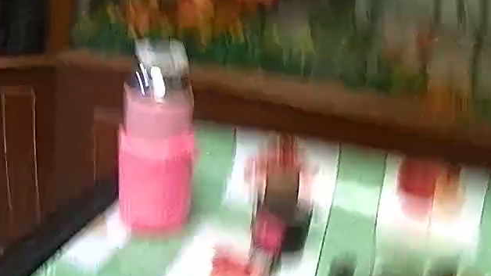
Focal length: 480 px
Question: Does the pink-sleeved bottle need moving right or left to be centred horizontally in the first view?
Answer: right

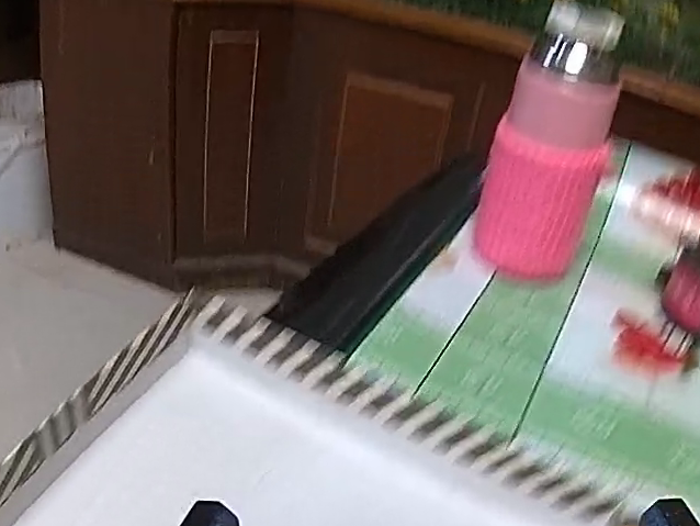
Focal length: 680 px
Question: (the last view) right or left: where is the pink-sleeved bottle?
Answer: right

